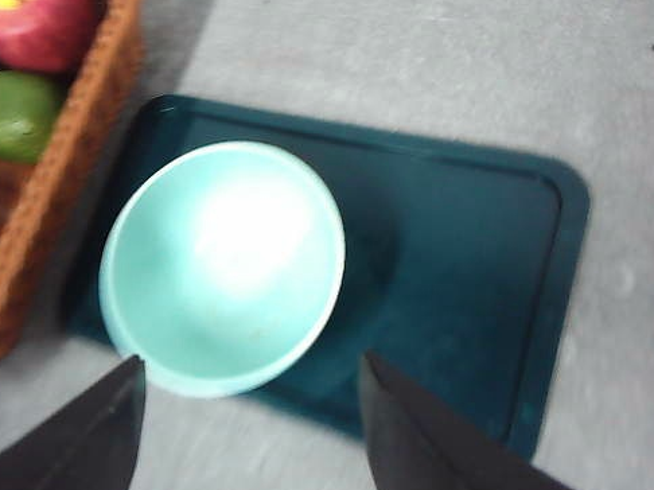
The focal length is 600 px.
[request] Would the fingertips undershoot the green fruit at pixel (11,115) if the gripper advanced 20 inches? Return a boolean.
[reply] false
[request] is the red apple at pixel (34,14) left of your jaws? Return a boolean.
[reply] true
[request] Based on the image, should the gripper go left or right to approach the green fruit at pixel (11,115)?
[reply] left
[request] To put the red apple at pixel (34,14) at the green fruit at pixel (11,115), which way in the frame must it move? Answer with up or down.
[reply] down
